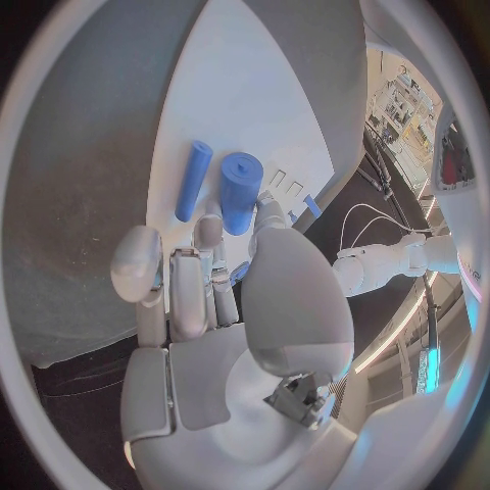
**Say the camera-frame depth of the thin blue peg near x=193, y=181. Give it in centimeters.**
That's 8.5 cm.

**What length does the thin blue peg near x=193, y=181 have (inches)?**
2.0 in end to end.

